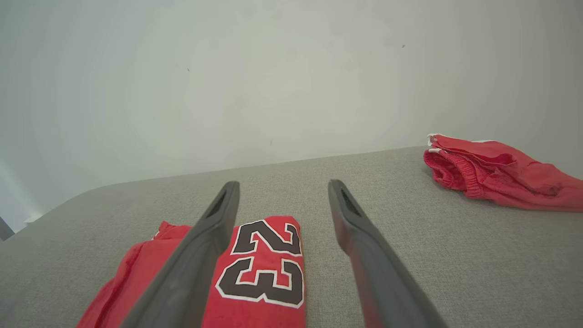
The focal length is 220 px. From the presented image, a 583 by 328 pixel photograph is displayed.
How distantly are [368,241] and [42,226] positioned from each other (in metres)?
0.651

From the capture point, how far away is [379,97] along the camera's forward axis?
0.598 metres

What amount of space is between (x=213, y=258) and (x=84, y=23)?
0.892 m

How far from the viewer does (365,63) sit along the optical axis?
1.862ft

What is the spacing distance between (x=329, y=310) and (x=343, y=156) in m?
0.346

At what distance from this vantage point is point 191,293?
61 mm

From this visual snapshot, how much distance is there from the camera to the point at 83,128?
2.401 ft

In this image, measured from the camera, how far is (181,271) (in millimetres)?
64

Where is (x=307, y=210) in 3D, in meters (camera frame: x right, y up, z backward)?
(0.023, -0.041, -0.320)

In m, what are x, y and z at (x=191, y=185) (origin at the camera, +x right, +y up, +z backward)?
(-0.217, -0.008, -0.479)

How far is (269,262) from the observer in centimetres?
21.3

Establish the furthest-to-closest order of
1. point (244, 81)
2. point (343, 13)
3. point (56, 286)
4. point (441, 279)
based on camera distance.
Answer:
point (244, 81), point (343, 13), point (56, 286), point (441, 279)

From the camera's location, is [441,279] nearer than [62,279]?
Yes

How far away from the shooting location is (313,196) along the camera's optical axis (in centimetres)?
35.0

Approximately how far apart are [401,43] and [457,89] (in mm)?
197

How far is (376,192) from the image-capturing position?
333 millimetres

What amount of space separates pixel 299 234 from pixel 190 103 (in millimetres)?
582

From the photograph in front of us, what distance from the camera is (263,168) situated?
50.1 cm

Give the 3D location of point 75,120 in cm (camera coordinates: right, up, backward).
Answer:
(-73.0, 20.4, -72.2)

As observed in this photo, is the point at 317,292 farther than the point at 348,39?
No

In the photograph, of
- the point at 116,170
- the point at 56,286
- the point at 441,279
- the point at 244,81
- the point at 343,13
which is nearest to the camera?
the point at 441,279

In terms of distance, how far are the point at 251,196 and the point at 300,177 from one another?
99 millimetres

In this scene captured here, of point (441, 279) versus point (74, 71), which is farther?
point (74, 71)
